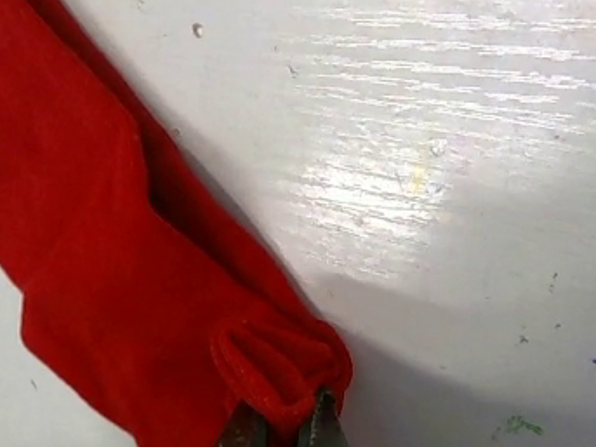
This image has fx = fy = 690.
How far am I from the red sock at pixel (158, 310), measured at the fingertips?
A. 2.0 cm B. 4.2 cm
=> B. 4.2 cm
